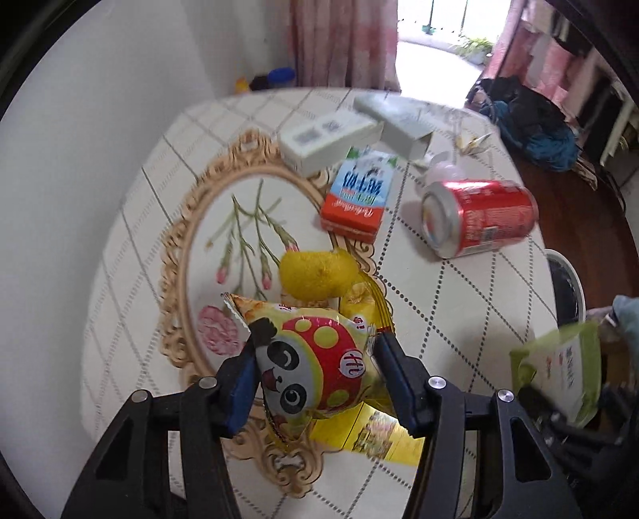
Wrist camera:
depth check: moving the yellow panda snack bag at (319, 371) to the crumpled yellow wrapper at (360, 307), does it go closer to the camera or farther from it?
farther
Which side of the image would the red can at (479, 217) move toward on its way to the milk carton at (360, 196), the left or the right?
left
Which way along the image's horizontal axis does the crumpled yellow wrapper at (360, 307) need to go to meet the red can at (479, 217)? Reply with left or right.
right
